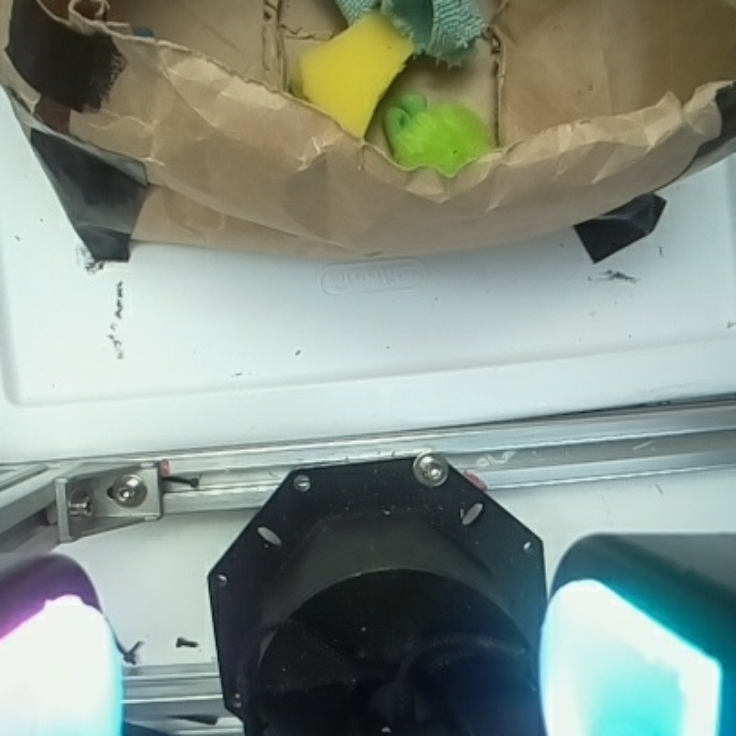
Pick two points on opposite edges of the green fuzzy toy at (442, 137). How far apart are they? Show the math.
Real size ≈ 5.2 cm
Edges: (383, 128), (494, 145)
Size in pixels = √((494 - 383)² + (145 - 128)²) = 112 px
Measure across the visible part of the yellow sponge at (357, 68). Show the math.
Real size ≈ 3.6 cm
Edges: (318, 45), (388, 87)
Size in pixels = √((388 - 318)² + (87 - 45)²) = 82 px
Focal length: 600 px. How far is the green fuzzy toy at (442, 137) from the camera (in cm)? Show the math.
Depth = focal length · real size / size in pixels = 600 · 5.2 / 112 = 27.9 cm
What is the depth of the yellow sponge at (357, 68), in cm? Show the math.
Depth = focal length · real size / size in pixels = 600 · 3.6 / 82 = 26.3 cm
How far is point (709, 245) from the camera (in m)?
0.283
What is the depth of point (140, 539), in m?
0.302
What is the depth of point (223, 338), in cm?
29.2
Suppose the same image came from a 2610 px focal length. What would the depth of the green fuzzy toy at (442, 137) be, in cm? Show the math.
Depth = focal length · real size / size in pixels = 2610 · 5.2 / 112 = 121.2 cm
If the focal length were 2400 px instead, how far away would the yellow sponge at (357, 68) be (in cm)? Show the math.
Depth = focal length · real size / size in pixels = 2400 · 3.6 / 82 = 105.4 cm
